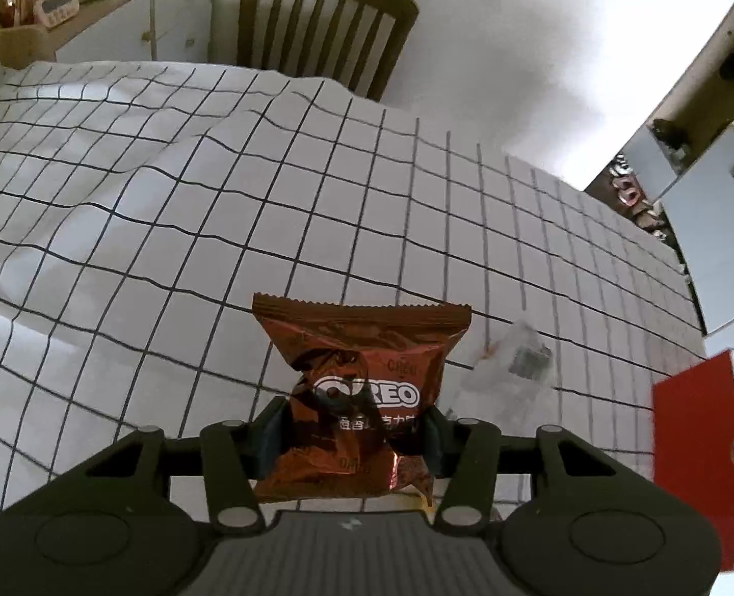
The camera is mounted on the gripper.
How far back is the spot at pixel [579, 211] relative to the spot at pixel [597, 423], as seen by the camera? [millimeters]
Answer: 138
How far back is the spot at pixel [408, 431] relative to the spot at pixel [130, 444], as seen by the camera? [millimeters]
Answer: 45
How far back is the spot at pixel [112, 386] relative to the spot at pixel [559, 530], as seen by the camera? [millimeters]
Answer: 144
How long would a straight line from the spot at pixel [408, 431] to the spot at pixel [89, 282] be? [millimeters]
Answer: 240
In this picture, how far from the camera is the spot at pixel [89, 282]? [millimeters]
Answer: 219
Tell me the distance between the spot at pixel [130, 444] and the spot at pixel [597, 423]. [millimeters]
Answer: 349
